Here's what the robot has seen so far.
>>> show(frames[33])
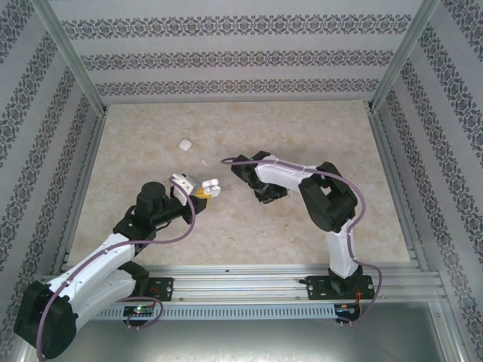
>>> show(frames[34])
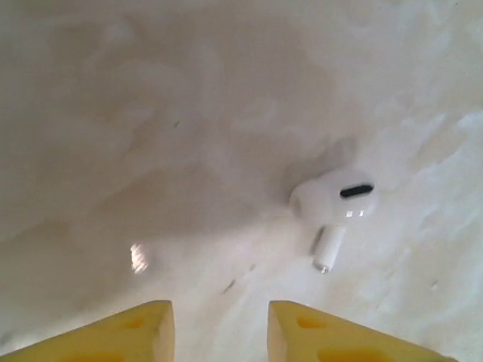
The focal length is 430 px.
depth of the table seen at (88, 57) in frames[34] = 78 mm
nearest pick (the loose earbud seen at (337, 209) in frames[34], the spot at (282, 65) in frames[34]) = the spot at (282, 65) in frames[34]
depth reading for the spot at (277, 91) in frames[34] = 104 mm
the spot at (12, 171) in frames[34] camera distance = 79 mm
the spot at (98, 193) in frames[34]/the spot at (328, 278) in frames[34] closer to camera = the spot at (98, 193) in frames[34]
